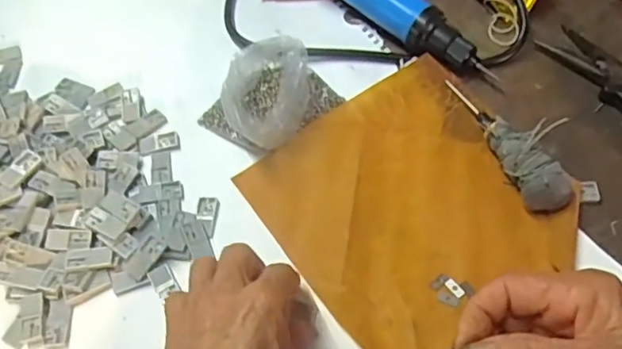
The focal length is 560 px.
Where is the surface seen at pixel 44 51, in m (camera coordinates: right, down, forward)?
(-0.222, -0.102, 0.461)

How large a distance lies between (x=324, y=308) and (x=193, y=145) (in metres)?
0.154

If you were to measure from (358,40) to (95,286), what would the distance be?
26.8 centimetres

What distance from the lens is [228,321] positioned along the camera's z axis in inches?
9.50

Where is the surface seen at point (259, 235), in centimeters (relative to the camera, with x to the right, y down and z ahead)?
(-3.3, 3.9, 35.5)

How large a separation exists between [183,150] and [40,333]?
0.484ft

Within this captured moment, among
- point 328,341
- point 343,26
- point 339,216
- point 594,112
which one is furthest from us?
point 343,26

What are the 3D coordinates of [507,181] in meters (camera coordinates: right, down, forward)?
(0.128, 0.004, 0.363)

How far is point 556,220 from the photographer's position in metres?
0.343

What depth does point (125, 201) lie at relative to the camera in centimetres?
36.3

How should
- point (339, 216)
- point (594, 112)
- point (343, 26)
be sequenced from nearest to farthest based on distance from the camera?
point (339, 216) → point (594, 112) → point (343, 26)

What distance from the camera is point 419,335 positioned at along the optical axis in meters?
0.313

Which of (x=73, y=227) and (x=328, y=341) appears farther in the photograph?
(x=73, y=227)

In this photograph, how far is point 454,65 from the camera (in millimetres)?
409

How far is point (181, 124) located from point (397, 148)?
0.159m

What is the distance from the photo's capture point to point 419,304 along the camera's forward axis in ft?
1.063

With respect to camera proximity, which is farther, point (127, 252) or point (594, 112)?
point (594, 112)

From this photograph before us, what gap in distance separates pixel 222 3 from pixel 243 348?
33.0cm

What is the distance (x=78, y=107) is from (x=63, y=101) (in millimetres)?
12

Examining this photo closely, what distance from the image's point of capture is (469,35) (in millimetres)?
450

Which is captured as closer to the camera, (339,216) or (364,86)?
(339,216)

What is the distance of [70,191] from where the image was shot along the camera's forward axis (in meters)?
0.366

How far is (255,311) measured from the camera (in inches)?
9.59
